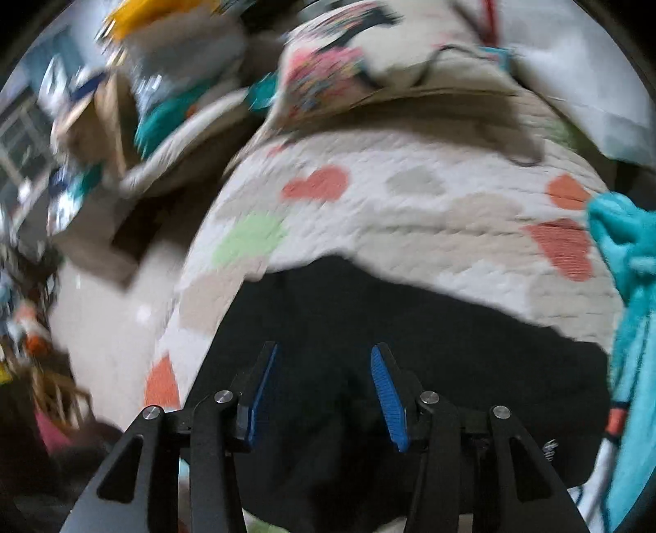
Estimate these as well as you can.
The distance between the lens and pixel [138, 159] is 542mm.
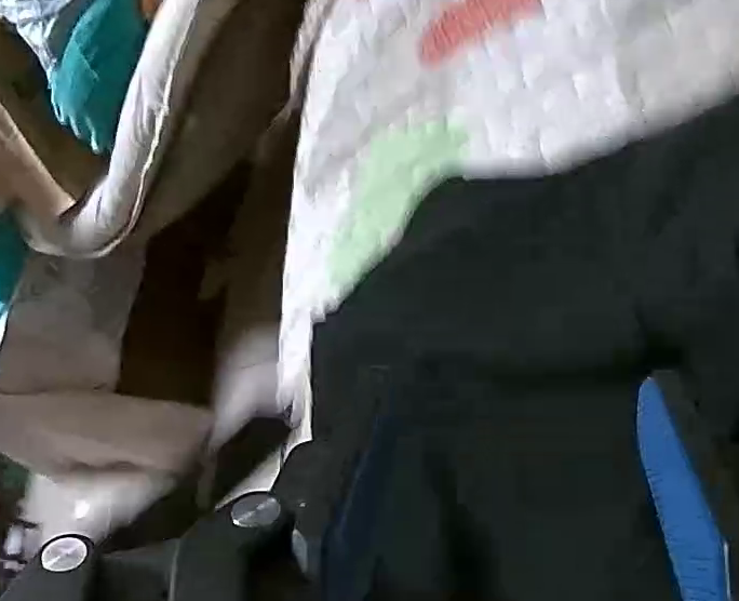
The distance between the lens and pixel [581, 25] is 256mm.
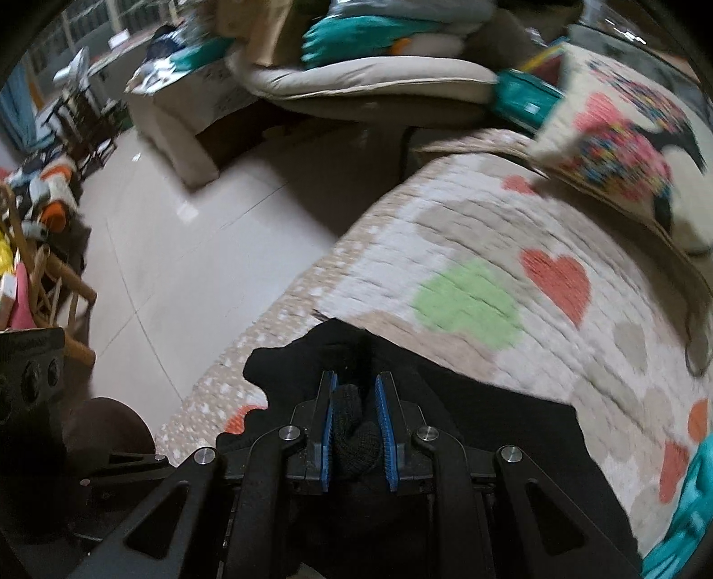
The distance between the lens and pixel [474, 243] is 265mm.
